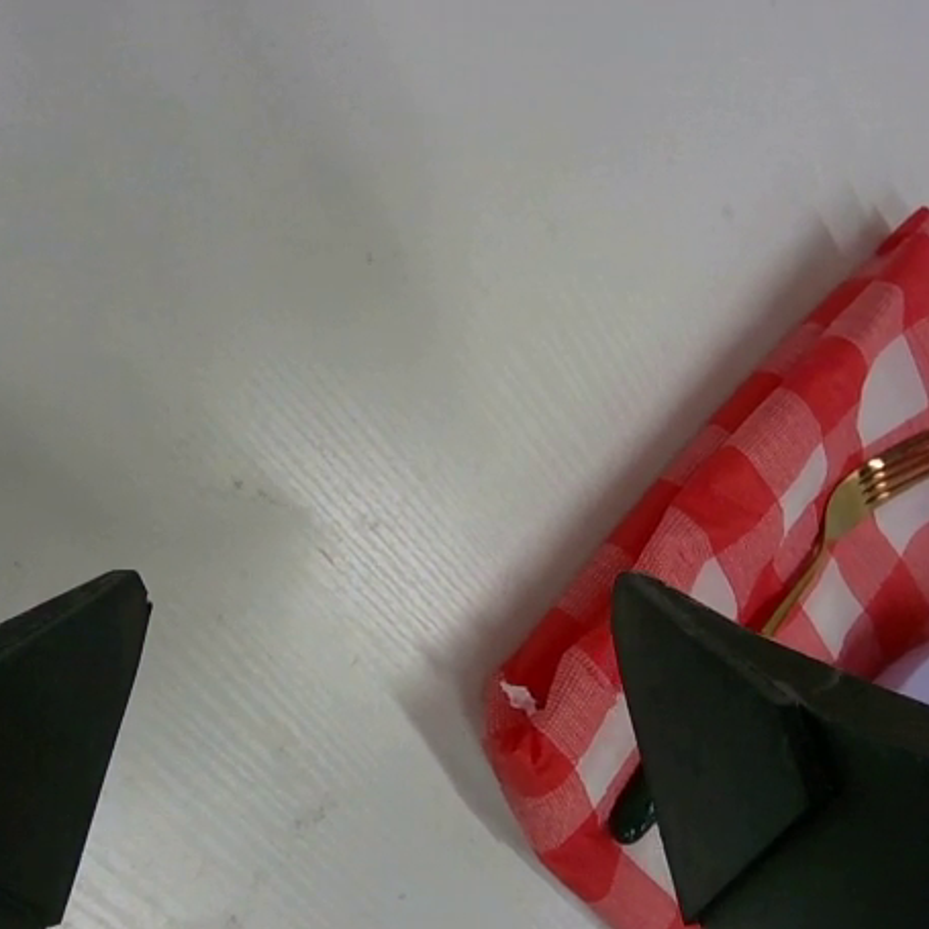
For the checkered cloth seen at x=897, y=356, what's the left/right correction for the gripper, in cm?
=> right: 16.7
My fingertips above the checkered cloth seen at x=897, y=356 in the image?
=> no
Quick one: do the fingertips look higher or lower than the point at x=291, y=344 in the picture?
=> lower
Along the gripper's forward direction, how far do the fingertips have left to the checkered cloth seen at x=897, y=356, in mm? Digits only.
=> 123
